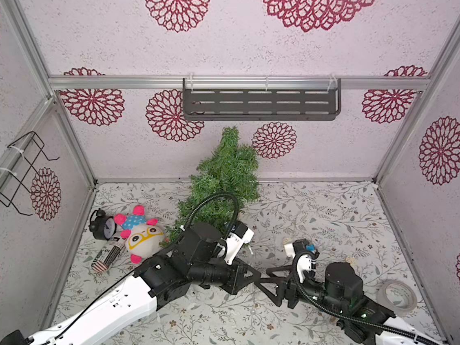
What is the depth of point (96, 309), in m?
0.47
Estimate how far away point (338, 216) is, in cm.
112.6
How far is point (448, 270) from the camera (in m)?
0.91
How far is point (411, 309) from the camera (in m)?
0.87
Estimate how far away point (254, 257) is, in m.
1.02
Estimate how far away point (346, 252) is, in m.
1.02
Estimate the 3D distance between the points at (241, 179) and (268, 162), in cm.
37.6
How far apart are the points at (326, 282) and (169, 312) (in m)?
0.48
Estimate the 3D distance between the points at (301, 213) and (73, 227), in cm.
86.1
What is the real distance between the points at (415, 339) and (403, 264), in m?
0.55
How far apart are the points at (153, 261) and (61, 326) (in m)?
0.17
